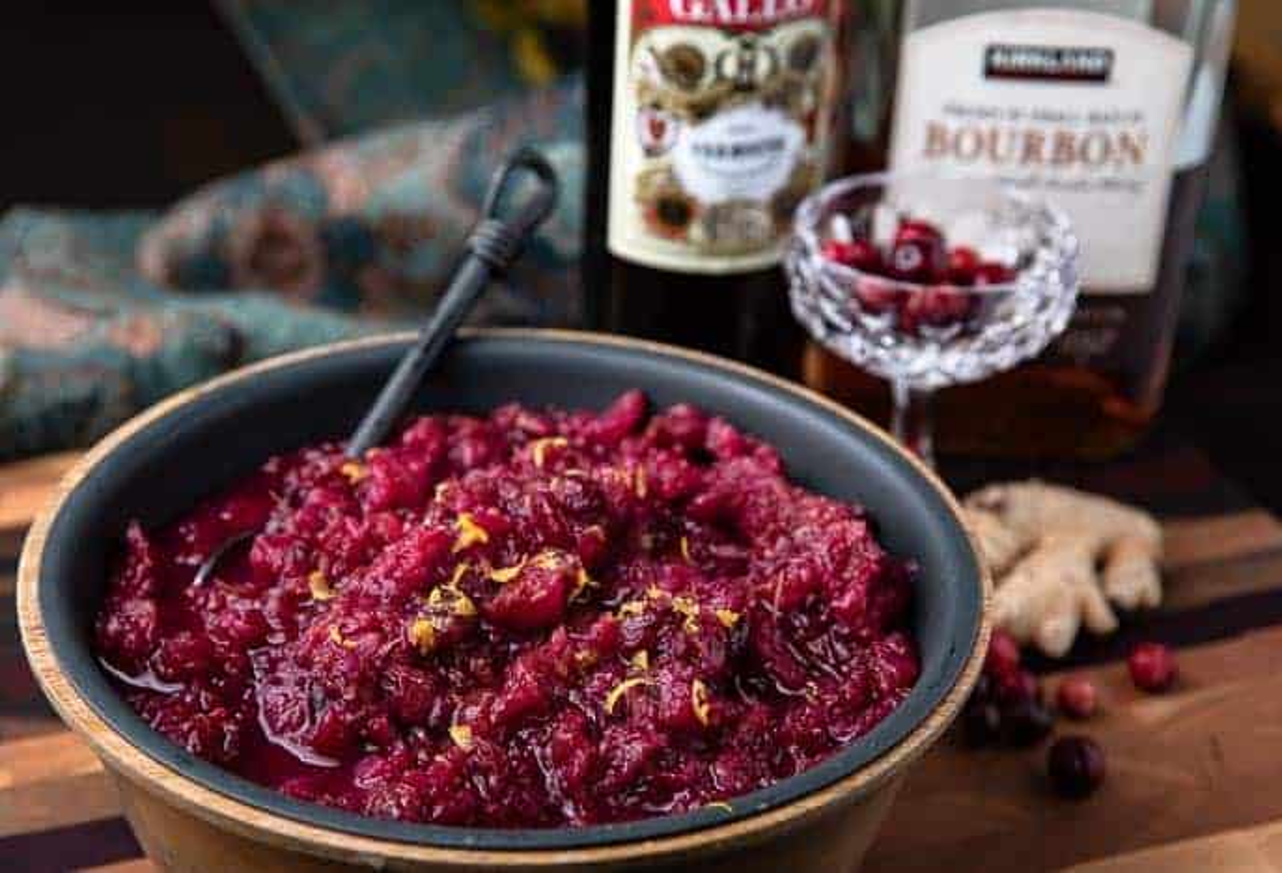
bigger one? the dark rim of bowl seen at (532, 838) vs the bourbon bottle label seen at (1055, 122)
Answer: dark rim of bowl
which one is more distant the black metal spoon or the dark rim of bowl seen at (532, 838)
Answer: black metal spoon
how wide the crystal coupe glass is, in m? Just the number.
Answer: 0.083
